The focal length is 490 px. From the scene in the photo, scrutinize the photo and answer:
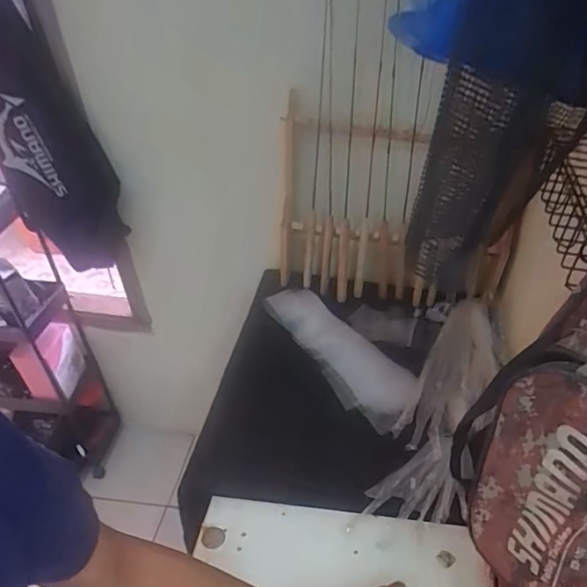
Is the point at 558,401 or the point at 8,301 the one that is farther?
the point at 8,301

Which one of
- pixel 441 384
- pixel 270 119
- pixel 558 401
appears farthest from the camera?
pixel 270 119

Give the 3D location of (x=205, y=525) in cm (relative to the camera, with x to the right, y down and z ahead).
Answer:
(-13.1, 35.1, 70.6)

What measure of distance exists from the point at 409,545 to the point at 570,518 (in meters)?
0.416

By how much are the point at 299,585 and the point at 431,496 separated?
0.242 m

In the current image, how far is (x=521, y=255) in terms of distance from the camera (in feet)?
3.263

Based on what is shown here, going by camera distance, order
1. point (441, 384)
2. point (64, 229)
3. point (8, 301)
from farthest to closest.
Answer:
point (8, 301)
point (64, 229)
point (441, 384)

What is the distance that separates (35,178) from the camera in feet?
3.518

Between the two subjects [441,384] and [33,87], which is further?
[33,87]

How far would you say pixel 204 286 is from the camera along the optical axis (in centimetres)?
138.2

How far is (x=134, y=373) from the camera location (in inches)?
61.26

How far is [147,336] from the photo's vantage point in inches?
58.15

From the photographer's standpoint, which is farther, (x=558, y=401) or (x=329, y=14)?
(x=329, y=14)

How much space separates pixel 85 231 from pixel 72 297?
414 millimetres

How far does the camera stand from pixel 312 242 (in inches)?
43.91

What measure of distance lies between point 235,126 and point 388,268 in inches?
16.25

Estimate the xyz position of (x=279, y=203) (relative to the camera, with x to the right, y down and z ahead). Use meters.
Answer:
(-0.018, -0.165, 1.087)

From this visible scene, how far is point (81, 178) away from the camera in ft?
3.598

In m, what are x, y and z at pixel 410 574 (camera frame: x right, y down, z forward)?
(0.169, 0.405, 0.627)

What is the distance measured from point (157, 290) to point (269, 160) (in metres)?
0.565

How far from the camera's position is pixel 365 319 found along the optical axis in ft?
3.542

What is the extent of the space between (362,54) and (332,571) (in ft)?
2.454

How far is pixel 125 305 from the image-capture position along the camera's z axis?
1.425 metres
